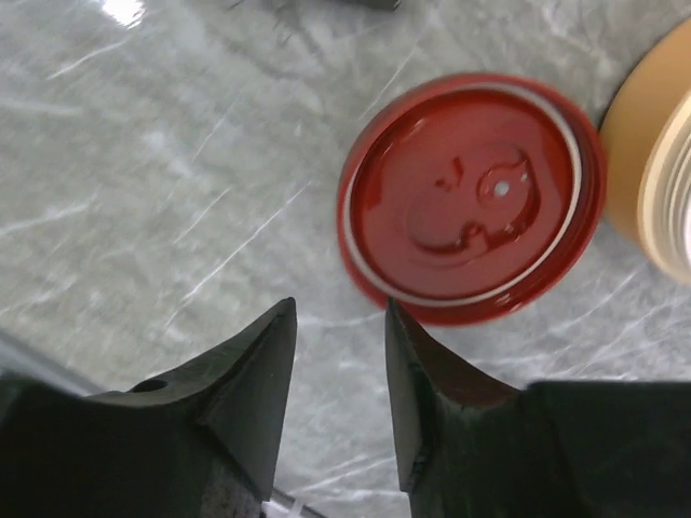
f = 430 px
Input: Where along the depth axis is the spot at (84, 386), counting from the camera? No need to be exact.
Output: 9 inches.
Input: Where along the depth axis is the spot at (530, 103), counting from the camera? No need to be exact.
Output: 7 inches.
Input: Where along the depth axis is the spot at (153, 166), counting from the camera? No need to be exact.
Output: 7 inches.
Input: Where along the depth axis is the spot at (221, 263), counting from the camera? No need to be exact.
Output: 8 inches.
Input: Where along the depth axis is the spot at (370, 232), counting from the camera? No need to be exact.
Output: 8 inches.
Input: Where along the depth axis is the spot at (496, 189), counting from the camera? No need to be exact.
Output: 8 inches.
